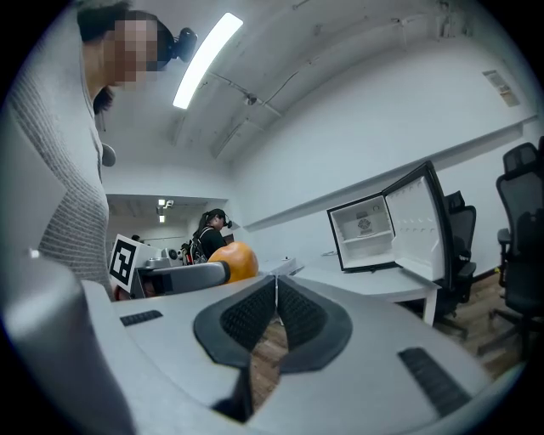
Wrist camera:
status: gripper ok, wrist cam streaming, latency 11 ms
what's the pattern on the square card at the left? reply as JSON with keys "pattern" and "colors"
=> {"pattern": "fiducial marker", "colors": ["black", "white"]}
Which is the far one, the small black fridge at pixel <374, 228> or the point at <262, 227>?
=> the point at <262, 227>
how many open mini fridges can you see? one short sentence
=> There is one open mini fridge.
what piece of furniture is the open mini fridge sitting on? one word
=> Table
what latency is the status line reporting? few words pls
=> 11 ms
